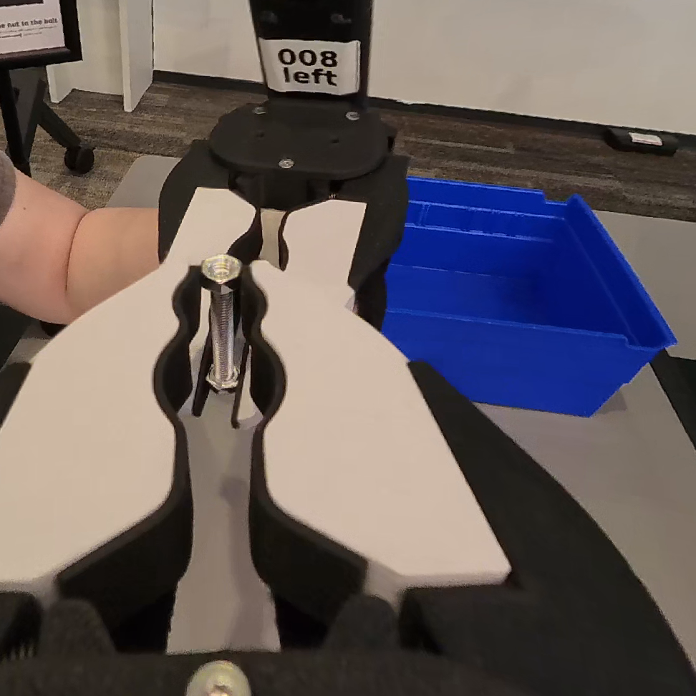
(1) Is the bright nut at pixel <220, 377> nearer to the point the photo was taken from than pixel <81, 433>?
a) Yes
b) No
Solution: b
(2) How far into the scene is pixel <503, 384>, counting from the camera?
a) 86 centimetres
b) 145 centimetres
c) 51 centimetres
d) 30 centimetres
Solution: c
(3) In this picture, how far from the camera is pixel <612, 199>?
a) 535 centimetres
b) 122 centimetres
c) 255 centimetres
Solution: c
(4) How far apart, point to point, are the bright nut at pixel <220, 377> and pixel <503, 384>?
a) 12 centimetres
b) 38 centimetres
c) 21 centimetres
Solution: b
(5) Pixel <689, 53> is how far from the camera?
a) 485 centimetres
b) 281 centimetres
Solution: b
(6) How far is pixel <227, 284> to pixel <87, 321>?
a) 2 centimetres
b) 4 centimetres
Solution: b
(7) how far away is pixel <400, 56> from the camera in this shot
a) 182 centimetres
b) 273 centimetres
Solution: b
